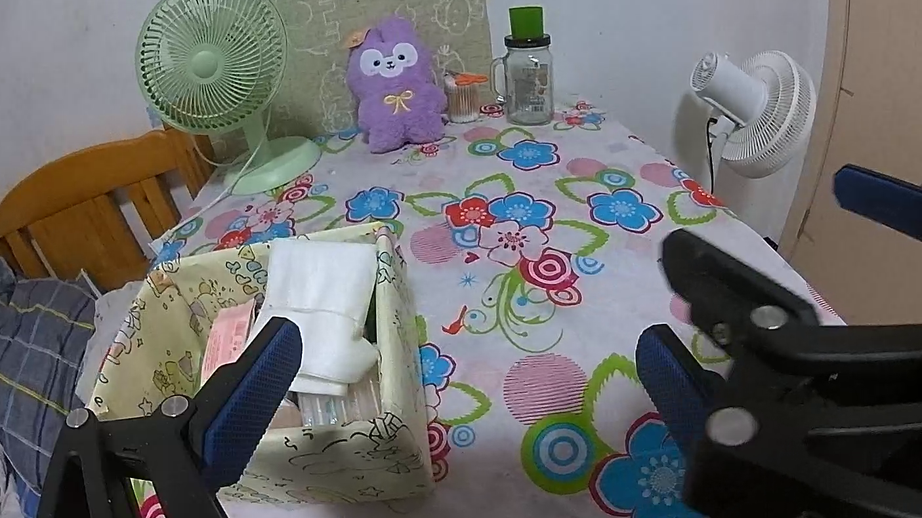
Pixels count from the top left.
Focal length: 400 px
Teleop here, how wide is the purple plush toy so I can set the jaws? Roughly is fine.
Best guess: 129 millimeters.

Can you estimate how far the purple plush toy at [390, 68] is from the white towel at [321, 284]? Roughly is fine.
Roughly 467 millimeters in a straight line.

